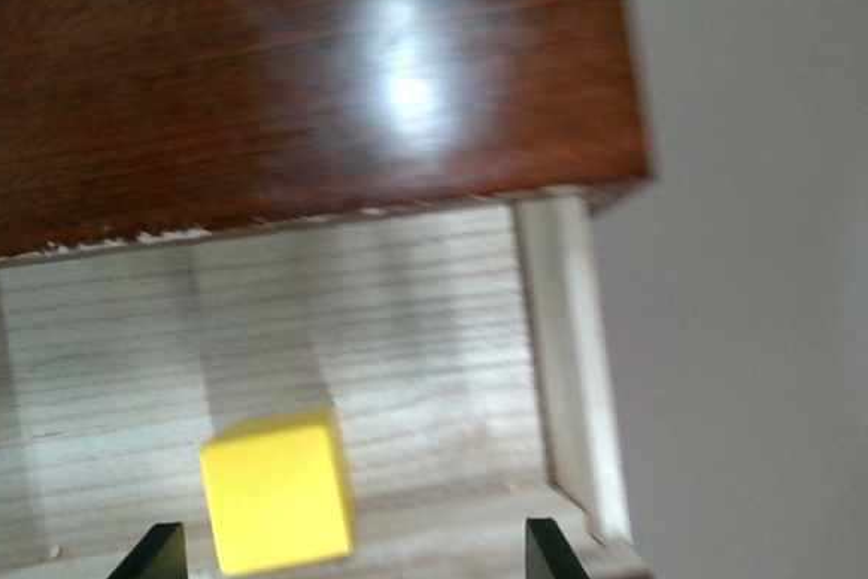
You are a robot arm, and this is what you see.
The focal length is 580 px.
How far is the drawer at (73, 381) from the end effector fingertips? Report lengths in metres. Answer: 0.17 metres.
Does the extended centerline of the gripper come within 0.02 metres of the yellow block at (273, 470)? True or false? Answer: False.
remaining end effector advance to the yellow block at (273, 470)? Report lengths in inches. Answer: 2 inches.
